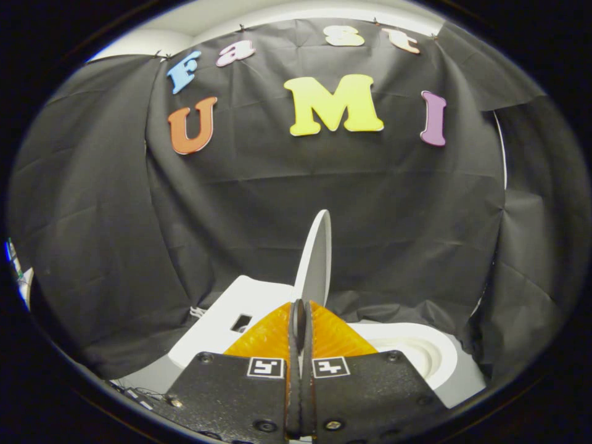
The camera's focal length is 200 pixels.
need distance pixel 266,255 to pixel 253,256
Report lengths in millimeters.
About 77 millimeters apart.

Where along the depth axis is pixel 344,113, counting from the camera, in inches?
Approximately 27.5 inches.

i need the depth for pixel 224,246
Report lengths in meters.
Its depth is about 1.079 meters.

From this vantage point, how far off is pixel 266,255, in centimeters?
105.0 centimeters, roughly.

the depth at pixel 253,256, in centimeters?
Roughly 106.5 centimeters from the viewpoint.

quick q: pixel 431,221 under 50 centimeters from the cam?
No

